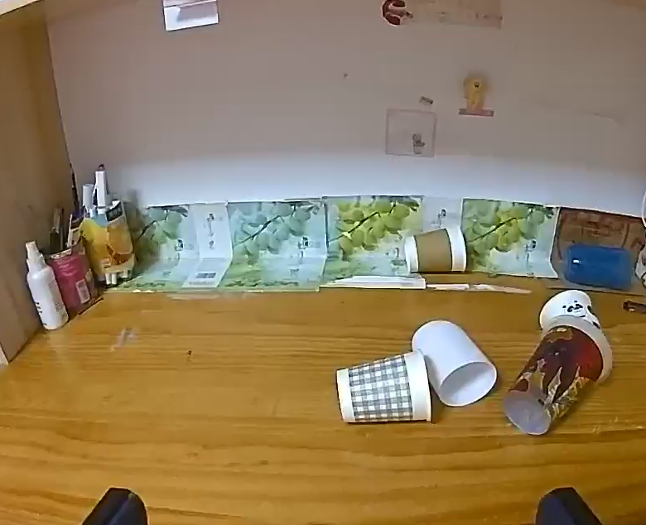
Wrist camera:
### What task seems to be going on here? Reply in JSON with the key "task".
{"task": "picking up or tidying cups on a desk"}

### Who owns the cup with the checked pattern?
Can't tell from the photo

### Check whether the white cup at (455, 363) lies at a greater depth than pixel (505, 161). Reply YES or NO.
NO

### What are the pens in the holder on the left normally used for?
Writing or drawing

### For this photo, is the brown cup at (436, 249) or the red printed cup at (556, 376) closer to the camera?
The red printed cup

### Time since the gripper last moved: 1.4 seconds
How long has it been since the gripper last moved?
1.4 seconds

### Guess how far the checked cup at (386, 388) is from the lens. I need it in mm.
458mm

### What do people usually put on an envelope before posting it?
A stamp and an address

